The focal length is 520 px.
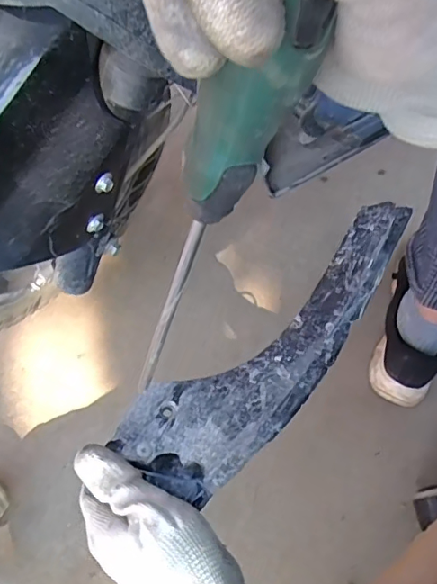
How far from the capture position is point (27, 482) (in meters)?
0.627

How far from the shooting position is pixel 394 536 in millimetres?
603

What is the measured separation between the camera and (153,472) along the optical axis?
0.318 meters

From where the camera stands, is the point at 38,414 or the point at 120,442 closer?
the point at 120,442

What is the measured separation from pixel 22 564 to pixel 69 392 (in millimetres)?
194

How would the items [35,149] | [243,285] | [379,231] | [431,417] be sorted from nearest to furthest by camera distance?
[379,231] < [35,149] < [431,417] < [243,285]

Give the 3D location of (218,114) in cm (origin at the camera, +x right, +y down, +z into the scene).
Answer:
(0.0, -5.0, 14.7)

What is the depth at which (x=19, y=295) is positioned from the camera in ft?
2.060

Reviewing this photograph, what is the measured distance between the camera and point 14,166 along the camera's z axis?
36.1 cm

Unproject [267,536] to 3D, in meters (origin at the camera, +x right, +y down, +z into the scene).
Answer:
(0.057, 0.285, 0.605)

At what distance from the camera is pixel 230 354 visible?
2.230 feet

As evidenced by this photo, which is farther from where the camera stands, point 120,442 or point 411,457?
point 411,457

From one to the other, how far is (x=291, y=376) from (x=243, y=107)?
229mm

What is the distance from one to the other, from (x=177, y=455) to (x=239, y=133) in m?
0.234

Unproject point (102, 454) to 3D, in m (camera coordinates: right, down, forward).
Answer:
(-0.068, 0.097, 0.311)

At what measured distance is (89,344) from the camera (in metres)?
0.689

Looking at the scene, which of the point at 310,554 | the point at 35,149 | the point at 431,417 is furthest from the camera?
the point at 431,417

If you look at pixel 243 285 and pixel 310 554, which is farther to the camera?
pixel 243 285

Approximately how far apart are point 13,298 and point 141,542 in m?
0.413

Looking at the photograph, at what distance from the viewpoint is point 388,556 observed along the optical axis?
0.594 meters

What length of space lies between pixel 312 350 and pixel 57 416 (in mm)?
425

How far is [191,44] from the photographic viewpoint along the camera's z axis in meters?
0.122

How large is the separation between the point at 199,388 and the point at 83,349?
0.362m
